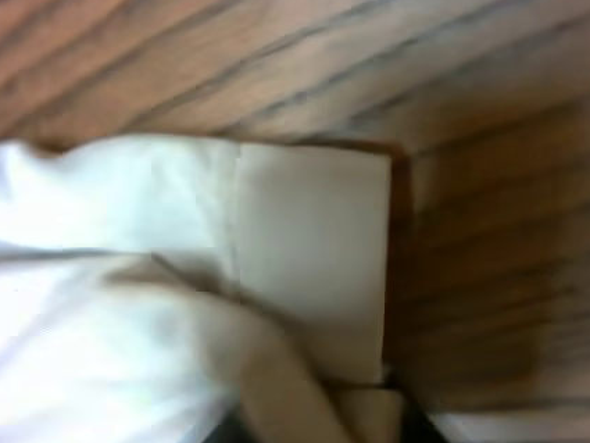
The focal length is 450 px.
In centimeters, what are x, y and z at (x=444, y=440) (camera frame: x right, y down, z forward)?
(2.1, 3.1, 6.1)

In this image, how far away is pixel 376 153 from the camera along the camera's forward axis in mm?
85

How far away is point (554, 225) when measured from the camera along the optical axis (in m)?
0.079

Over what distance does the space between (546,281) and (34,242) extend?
0.359 ft

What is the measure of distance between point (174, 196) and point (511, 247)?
0.067m

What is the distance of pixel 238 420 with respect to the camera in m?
0.070

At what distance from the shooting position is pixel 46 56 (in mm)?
99

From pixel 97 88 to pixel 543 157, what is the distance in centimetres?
8.9

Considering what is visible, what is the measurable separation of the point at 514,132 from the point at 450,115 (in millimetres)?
12

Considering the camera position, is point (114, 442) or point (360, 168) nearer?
point (360, 168)

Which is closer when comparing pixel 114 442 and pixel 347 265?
pixel 347 265

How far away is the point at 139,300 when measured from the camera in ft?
0.317

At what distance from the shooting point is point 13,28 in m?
0.100

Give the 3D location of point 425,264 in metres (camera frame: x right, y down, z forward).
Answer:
(0.026, 0.009, 0.087)

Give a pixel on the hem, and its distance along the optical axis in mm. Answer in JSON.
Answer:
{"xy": [303, 245], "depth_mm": 88}

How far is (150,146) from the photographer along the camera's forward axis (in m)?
0.094

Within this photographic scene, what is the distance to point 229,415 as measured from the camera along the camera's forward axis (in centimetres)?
7.0

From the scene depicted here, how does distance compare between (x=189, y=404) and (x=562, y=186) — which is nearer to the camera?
(x=562, y=186)
